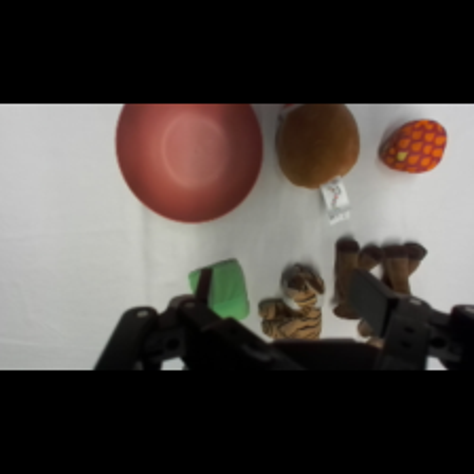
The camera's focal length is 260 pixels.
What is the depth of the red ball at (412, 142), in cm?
30.6
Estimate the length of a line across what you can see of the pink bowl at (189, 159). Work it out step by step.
True size ≈ 17.1 cm
Edge pixels: (119, 163), (259, 163)
Apparent size = 259 − 119 = 140 px
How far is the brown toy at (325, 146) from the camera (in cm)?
29.5
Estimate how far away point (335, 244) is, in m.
0.396
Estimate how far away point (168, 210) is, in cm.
33.8
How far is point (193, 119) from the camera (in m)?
0.345
